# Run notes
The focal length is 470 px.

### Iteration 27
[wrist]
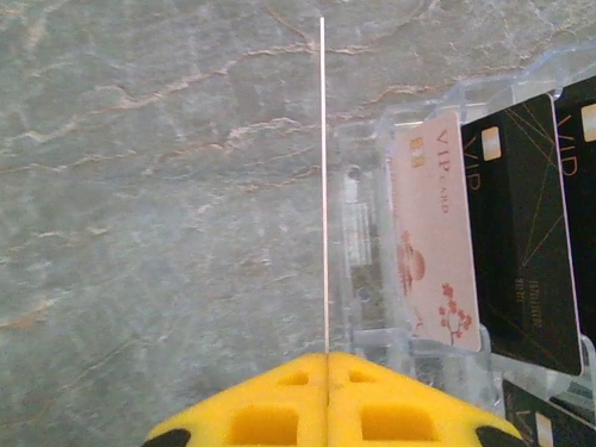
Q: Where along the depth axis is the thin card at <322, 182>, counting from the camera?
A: The thin card at <322, 182> sits about 239 mm away.
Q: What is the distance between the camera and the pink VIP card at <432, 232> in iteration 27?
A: 176 mm or so.

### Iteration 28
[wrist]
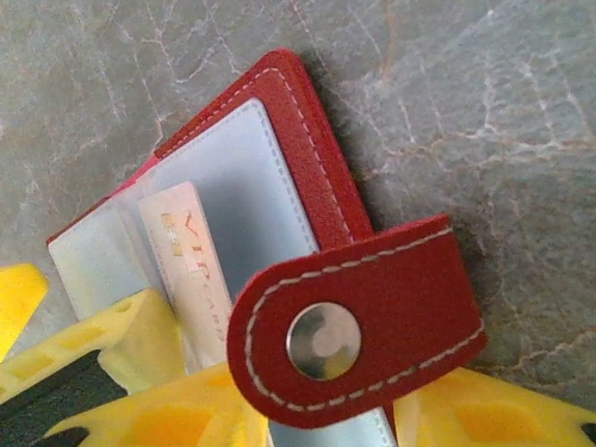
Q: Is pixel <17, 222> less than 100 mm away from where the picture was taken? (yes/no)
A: no
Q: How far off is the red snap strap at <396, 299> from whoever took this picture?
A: Maybe 69 mm.
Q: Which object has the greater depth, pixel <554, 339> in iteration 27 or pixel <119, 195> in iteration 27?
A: Pixel <119, 195> in iteration 27.
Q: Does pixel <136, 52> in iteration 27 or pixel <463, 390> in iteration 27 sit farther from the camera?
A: The farther one is pixel <136, 52> in iteration 27.
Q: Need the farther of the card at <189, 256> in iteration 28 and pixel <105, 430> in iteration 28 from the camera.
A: The card at <189, 256> in iteration 28 is farther.
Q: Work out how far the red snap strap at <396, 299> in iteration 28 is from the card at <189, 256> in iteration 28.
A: Estimated: 72 mm.
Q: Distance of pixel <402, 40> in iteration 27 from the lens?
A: Depth: 234 mm.
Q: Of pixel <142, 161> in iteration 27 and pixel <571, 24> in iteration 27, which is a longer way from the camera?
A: I think pixel <142, 161> in iteration 27.
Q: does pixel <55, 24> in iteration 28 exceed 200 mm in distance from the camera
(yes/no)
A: no
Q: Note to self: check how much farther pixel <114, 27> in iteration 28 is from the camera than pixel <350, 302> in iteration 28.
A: Close to 70 mm.
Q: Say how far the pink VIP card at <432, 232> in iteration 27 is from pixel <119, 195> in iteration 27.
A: It's about 174 mm.
